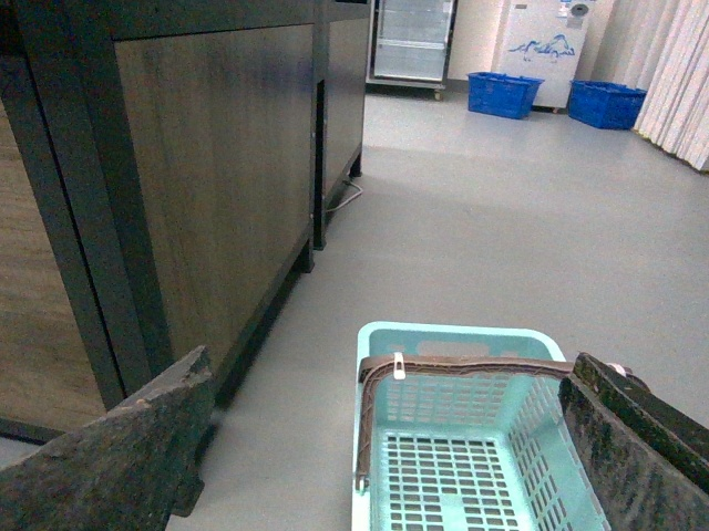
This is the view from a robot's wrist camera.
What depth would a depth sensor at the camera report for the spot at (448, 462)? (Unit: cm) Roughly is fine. About 68 centimeters
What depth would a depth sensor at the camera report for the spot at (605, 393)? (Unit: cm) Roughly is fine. About 9 centimeters
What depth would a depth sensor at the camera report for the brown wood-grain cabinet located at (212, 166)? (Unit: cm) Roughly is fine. About 54 centimeters
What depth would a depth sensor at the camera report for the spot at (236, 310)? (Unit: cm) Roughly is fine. About 70 centimeters
